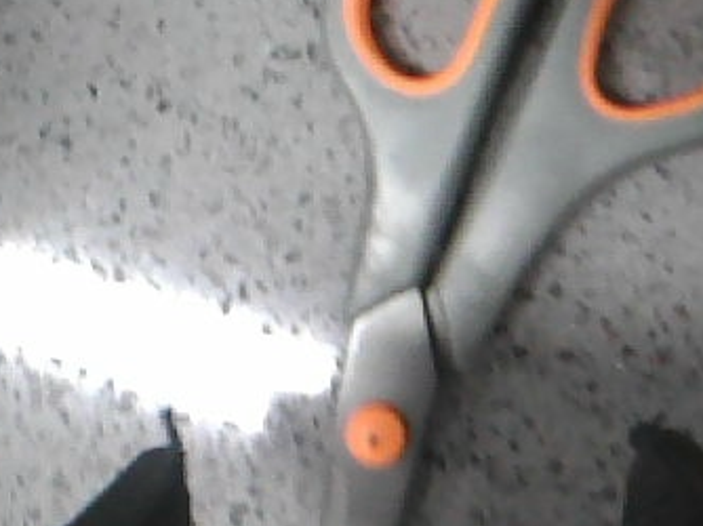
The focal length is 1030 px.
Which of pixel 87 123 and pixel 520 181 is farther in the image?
pixel 87 123

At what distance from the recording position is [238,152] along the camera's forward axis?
17.9 centimetres

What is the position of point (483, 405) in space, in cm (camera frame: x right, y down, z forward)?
(2.2, 2.4, 17.3)

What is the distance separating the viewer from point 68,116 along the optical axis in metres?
0.184

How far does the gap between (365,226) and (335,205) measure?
0.010 m

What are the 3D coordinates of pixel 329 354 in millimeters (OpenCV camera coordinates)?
(-4, 16, 177)

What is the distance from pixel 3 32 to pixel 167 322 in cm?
5.9

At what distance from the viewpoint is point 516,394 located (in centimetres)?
17.2

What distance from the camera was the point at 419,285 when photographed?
6.57 inches

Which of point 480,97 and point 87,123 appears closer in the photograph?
point 480,97

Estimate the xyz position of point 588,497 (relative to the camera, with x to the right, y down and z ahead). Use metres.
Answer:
(0.039, 0.039, 0.170)

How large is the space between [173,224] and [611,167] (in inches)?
2.97

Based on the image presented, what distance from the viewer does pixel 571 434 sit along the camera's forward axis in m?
0.170

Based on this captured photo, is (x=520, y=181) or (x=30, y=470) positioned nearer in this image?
(x=520, y=181)

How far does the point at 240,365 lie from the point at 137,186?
36 millimetres

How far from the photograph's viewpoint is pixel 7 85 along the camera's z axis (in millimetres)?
186

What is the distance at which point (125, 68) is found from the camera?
0.596 ft

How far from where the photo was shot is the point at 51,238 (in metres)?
0.185

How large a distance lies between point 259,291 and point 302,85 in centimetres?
3.6

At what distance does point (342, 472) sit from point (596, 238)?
5.7cm

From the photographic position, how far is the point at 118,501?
3.95 inches
